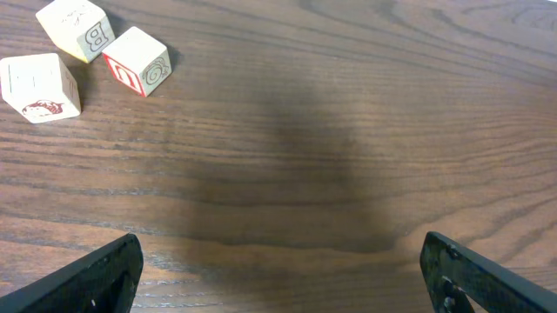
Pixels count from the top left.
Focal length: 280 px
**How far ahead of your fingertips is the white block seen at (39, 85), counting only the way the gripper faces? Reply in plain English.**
About 10 centimeters along the axis.

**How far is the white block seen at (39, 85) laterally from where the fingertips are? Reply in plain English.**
14 centimeters to the left or so.

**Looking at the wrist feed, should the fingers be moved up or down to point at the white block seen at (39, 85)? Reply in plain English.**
The answer is up.

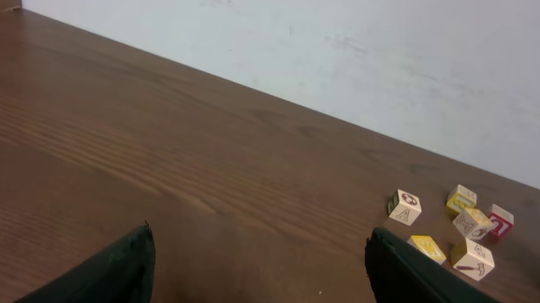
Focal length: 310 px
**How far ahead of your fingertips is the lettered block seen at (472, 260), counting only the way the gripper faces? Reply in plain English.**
About 17 centimeters along the axis.

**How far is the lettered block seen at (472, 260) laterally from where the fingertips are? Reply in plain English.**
24 centimeters to the right or so.

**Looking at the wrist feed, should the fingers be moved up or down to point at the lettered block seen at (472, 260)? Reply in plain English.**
The answer is down.

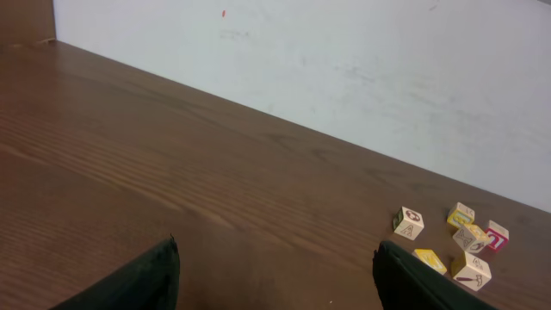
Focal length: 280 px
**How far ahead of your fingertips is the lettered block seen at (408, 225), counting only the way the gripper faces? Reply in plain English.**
About 23 centimeters along the axis.

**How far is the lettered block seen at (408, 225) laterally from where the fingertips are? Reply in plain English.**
18 centimeters to the right or so.

